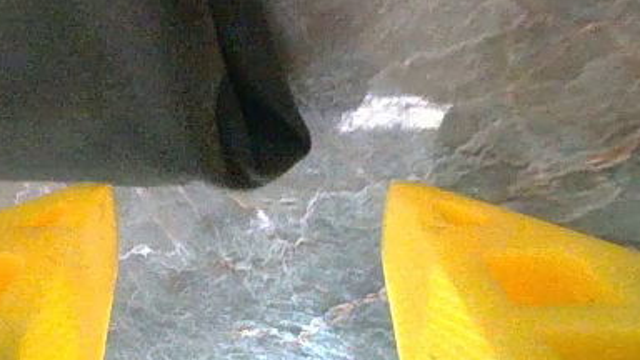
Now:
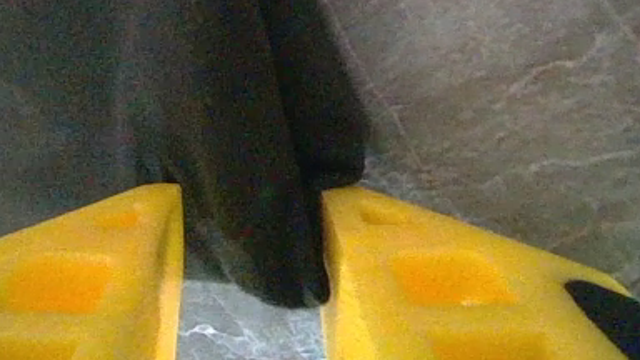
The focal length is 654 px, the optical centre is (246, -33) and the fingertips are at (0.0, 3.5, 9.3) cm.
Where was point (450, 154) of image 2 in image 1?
[346, 57]
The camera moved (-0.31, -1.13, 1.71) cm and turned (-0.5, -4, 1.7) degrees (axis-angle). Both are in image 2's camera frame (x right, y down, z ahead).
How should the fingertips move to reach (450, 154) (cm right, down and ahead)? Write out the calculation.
In image 1: (346, 57)
Lens distortion: small
With the camera's turn undone = (346, 57) rotated by (0.5, 4, -1.7) degrees = (396, 49)
Shift in y = 49 - 154 = -105 px
Pixels from centre = 49 - (-33) = 82 px
Depth = (focal length · move down - pixels from centre · move ahead) / shift = (654 · (-1.13) - 82 · 1.71) / (-105) = (-739.02 - 140.22) / (-105) = -879.24 / (-105) = 8.4 cm
Right of the camera = (x - centre x) · depth / focal length = (450 - 246) · 8.4 / 654 = 2.6 cm
Down from the camera = (y - centre y) · depth / focal length = (154 - (-33)) · 8.4 / 654 = 2.4 cm
From the fingertips = (right, down, depth) - fingertips = (2.6, 2.4, 8.4) - (0.0, 3.5, 9.3) = (2.6, -1.1, -0.9) cm
If I closed now, would that point be between the fingertips? maybe
